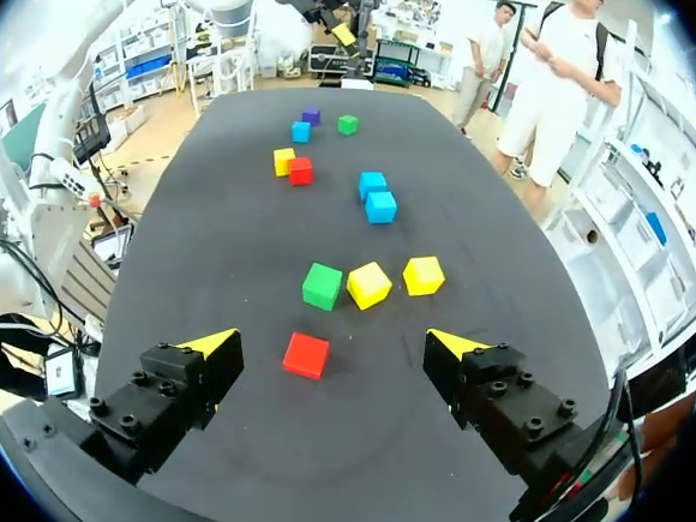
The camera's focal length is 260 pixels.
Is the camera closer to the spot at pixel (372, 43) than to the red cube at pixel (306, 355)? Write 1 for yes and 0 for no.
0
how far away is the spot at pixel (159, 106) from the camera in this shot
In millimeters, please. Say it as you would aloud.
Two thousand two hundred ninety millimetres.
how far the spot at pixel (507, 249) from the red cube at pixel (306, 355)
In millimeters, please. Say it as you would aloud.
Three hundred seventeen millimetres.
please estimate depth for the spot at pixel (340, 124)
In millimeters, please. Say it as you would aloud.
Four hundred fifty-six millimetres.
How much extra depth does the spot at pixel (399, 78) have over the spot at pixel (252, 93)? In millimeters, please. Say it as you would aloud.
Two thousand five hundred eighty-nine millimetres.
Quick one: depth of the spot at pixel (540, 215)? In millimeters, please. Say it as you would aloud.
One thousand six hundred forty-three millimetres.
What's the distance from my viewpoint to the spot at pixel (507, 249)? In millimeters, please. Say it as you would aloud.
Three hundred twenty-eight millimetres.
